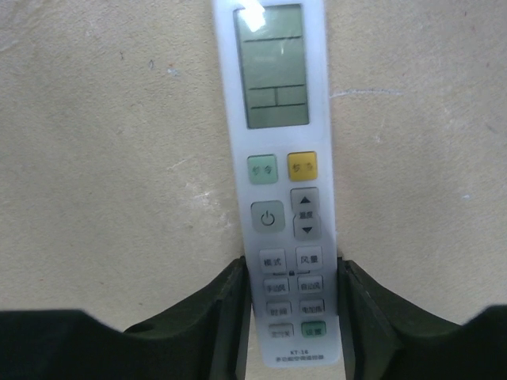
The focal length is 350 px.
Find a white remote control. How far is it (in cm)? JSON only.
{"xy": [272, 39], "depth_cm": 10.8}
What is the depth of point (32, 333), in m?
0.032
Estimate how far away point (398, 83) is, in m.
0.131
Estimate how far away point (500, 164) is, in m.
0.141
